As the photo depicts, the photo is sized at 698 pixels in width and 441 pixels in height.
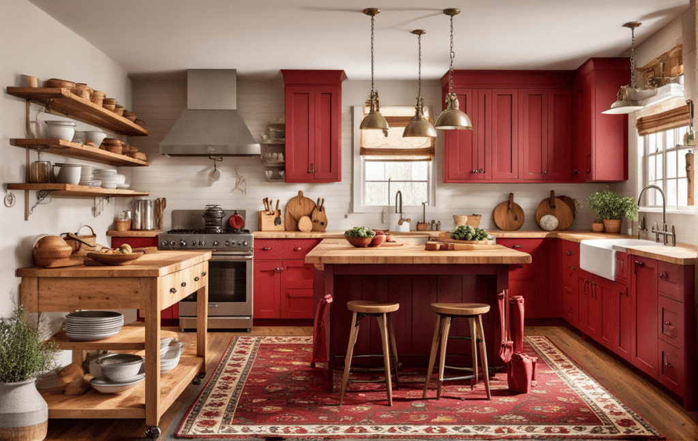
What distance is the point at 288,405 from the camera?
349 centimetres

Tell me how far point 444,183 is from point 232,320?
2.89m

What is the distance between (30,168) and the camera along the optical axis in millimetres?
3871

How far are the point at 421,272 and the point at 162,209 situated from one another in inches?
150

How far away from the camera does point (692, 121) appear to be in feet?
13.7

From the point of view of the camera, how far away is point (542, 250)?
5863 mm

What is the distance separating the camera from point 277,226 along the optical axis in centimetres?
646

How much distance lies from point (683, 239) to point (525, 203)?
6.61 ft

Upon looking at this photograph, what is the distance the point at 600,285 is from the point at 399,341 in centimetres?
188

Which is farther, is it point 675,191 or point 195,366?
point 675,191

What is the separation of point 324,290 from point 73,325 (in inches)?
64.6

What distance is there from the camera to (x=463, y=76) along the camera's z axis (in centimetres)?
611

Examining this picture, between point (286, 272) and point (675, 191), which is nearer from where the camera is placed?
point (675, 191)

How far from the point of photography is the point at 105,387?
316 centimetres

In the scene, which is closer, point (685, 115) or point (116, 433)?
point (116, 433)

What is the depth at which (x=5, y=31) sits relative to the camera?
3.67 m

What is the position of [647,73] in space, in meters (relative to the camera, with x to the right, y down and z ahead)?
(2.80, -1.38, 5.14)

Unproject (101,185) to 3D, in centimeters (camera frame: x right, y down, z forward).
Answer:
(-207, -30, 459)

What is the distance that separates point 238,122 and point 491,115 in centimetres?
284

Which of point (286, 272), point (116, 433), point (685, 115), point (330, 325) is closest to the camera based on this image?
point (116, 433)

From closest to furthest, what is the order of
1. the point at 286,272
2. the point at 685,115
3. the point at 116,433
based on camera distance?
the point at 116,433 → the point at 685,115 → the point at 286,272

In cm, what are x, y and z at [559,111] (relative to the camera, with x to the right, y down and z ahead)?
(236, -123, 616)

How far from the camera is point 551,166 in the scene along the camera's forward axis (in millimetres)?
6156
